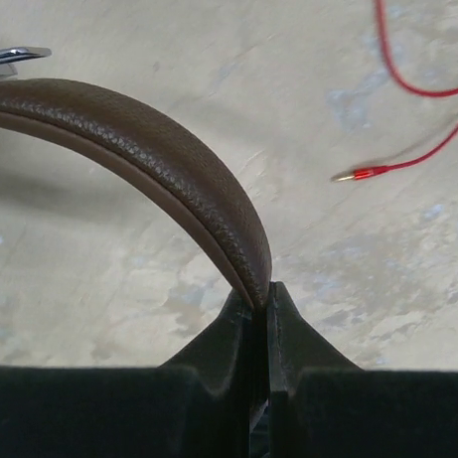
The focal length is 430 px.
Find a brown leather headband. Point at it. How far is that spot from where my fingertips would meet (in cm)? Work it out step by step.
Where the fingertips would meet: at (259, 289), depth ≈ 15.0 cm
Brown leather headband: at (65, 111), depth ≈ 10.2 cm
Ahead = object depth - fingertip depth = 10.2 - 15.0 = -4.8 cm
Right of the fingertips ≈ -4.6 cm
Down from the fingertips ≈ -4.7 cm
Distance = sqrt(ahead^2 + right^2 + down^2) = sqrt((-4.8)^2 + (-4.6)^2 + (-4.7)^2) = 8.1 cm
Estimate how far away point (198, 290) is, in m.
0.309
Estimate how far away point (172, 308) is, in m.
0.310
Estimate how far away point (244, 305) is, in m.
0.116
